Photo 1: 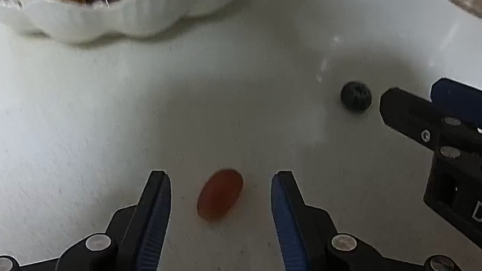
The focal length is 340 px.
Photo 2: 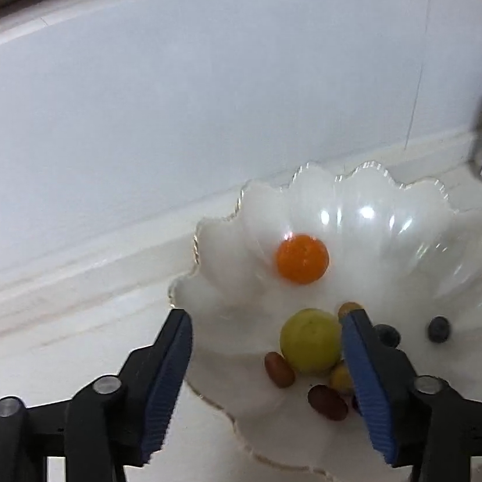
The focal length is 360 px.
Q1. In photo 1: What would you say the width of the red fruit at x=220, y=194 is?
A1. 0.7 in.

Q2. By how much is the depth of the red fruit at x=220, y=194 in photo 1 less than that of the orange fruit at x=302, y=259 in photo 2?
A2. 5.5 in.

